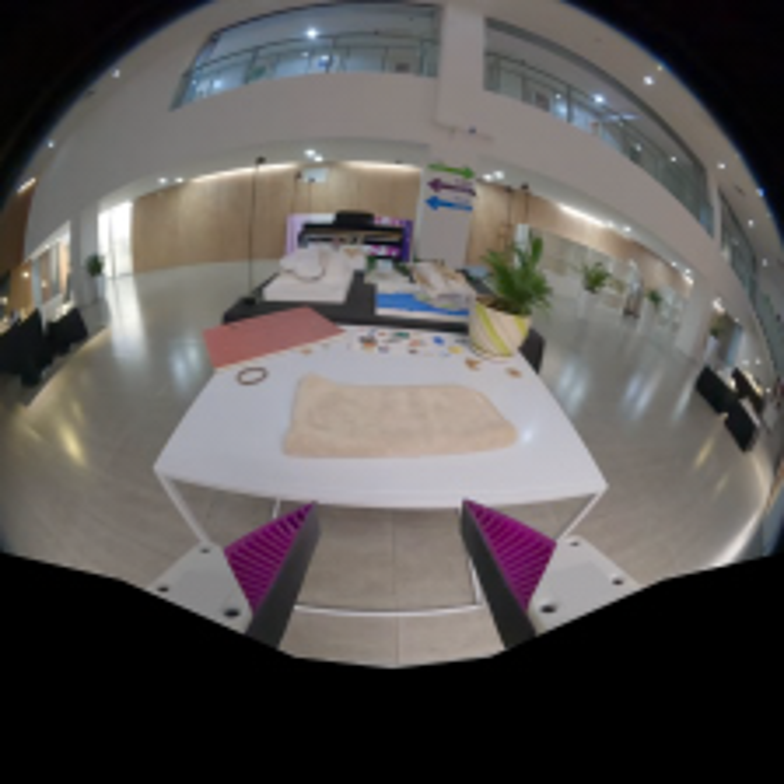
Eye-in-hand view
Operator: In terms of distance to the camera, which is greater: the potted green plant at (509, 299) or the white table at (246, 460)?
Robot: The potted green plant.
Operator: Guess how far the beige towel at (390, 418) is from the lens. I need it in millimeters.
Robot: Around 539 millimeters.
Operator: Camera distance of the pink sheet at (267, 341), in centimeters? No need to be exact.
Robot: Around 76 centimeters.
